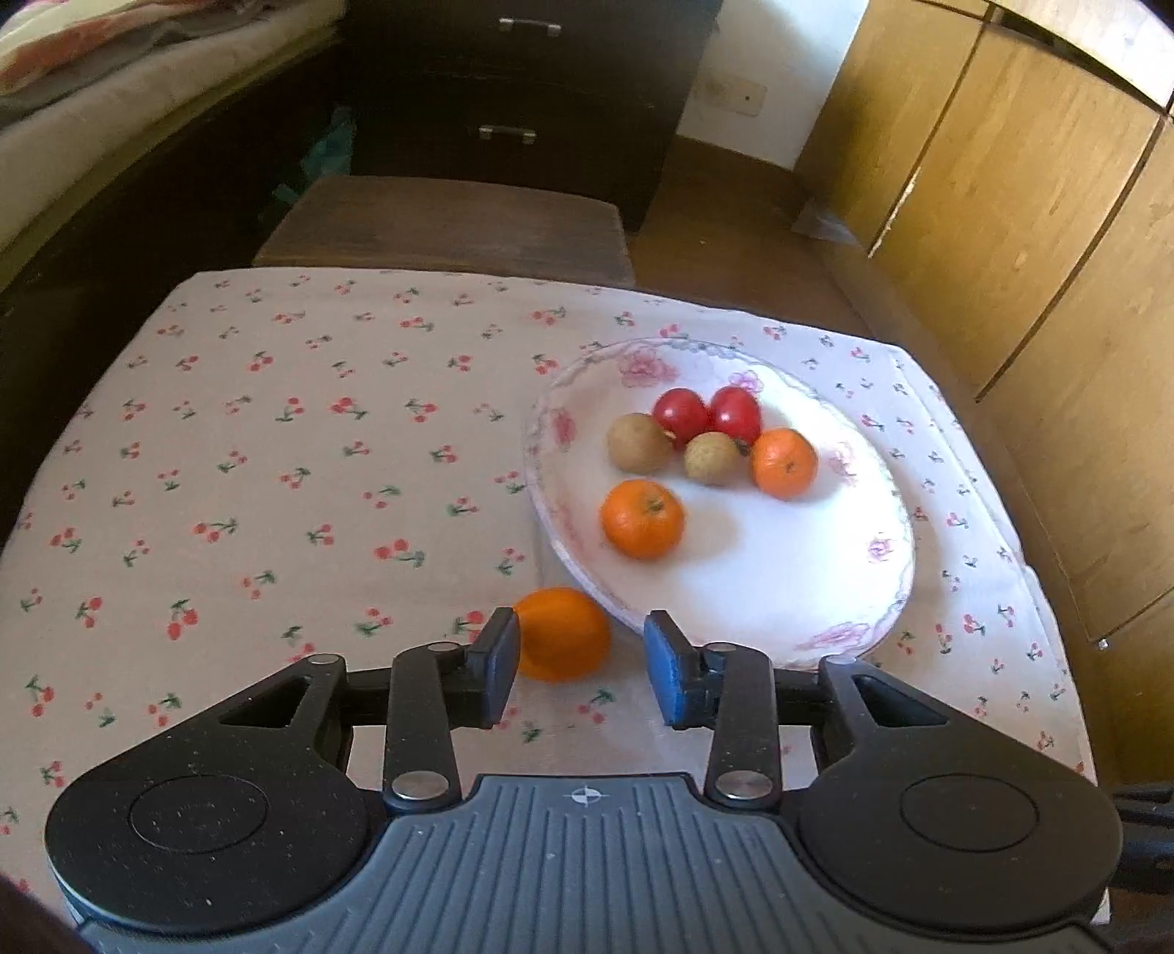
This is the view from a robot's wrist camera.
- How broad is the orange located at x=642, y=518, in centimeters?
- The orange located at x=642, y=518: about 3.3 centimeters.
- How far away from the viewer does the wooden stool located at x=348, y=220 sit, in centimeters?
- The depth is 35.7 centimeters.
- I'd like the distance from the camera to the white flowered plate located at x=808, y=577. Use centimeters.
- The white flowered plate located at x=808, y=577 sits about 23.8 centimeters away.
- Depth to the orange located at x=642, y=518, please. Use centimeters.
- Roughly 21.1 centimeters from the viewpoint.
